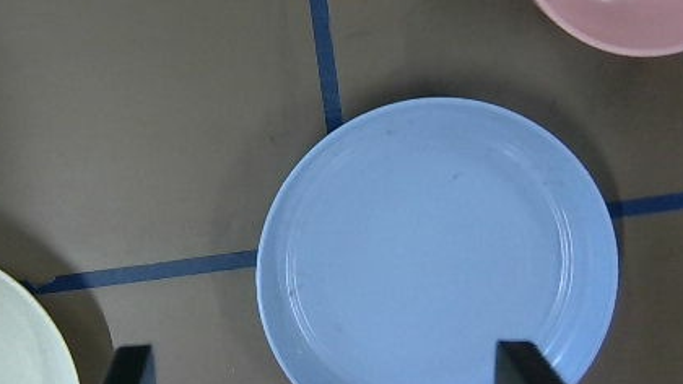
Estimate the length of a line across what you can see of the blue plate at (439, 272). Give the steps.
True span: about 21.5 cm
Edge pixels: (282, 371), (587, 172)
Span in pixels = sqrt((587 - 282)^2 + (371 - 172)^2) = 364 px
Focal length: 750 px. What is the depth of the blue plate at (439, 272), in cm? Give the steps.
Distance from the camera = focal length * true span / span in pixels = 750 * 21.5 / 364 = 44.3 cm
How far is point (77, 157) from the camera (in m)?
0.461
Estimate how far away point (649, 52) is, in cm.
42.0
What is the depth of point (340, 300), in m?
0.460
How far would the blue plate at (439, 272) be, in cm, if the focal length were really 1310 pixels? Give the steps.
Distance from the camera = focal length * true span / span in pixels = 1310 * 21.5 / 364 = 77.4 cm
